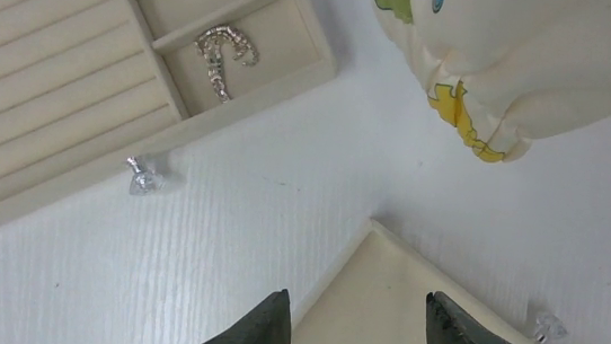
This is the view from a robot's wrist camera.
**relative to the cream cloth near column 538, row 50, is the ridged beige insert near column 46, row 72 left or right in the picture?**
Left

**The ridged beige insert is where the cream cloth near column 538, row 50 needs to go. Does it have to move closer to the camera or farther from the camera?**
Farther

